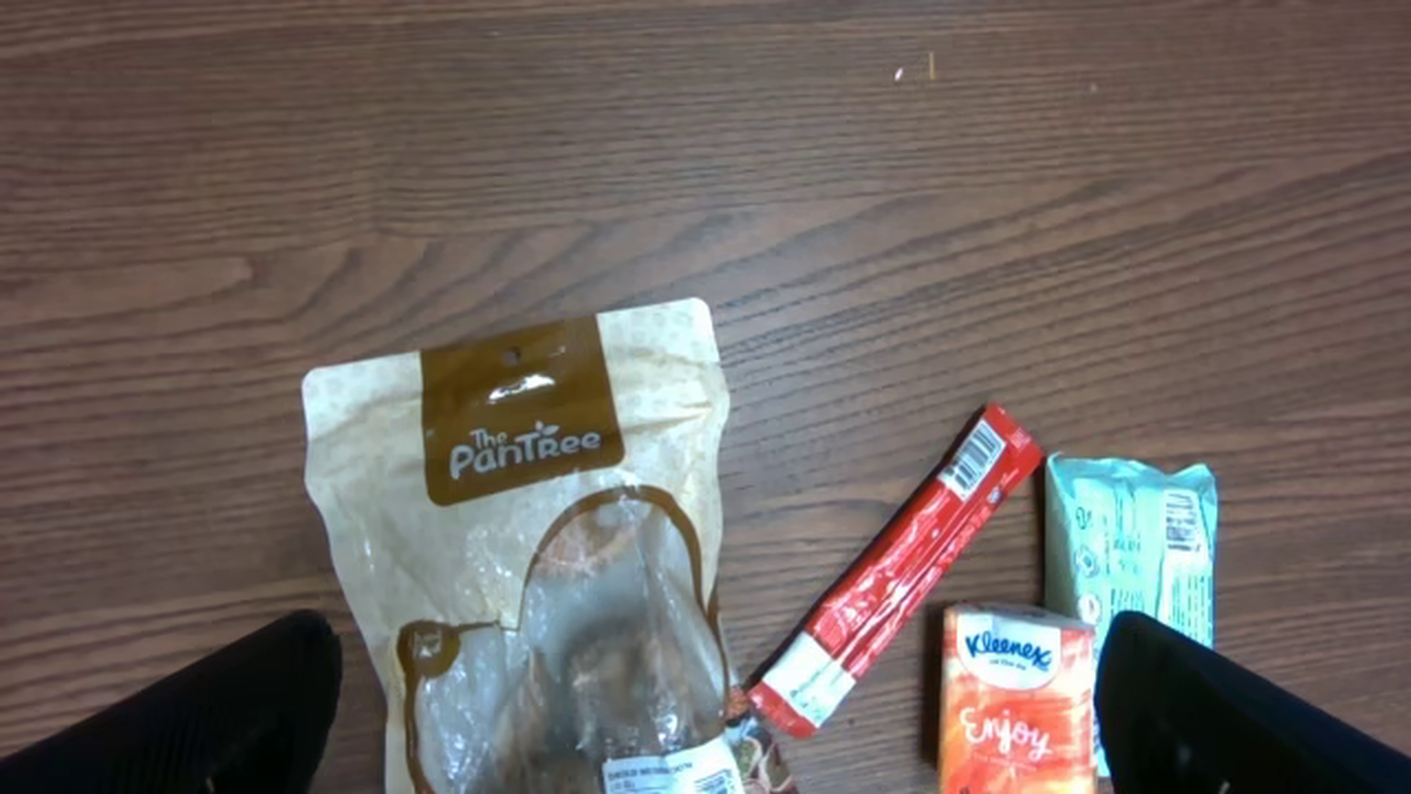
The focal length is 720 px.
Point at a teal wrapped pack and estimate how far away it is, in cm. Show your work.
Position in the image: (1132, 541)
Edge pixels: (1046, 555), (1215, 555)
Apparent size = 1215 - 1046 = 169 px
Physical size ~ 7.4 cm
Depth = focal length * physical size / apparent size = 720 * 7.4 / 169 = 31.5 cm
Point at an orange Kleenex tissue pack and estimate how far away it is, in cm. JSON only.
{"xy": [1019, 695], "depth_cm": 26.6}
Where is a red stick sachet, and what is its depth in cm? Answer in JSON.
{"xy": [905, 576], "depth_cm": 29.0}
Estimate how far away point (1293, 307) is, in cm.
33.9
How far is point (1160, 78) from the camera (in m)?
0.338
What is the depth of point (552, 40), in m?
0.296
